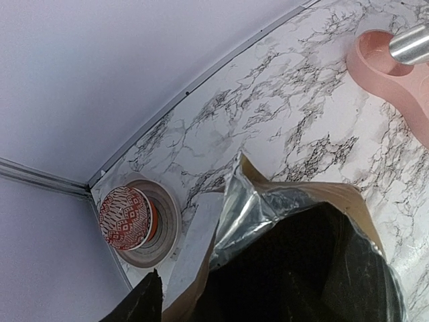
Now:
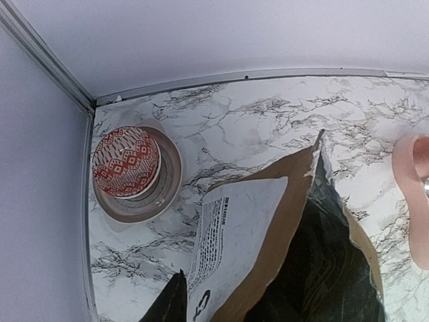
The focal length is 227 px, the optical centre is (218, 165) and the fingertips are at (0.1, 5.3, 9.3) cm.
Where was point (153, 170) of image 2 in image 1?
[149, 214]
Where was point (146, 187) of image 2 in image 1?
[148, 230]
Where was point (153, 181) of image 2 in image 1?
[151, 223]
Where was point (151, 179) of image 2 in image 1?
[148, 220]
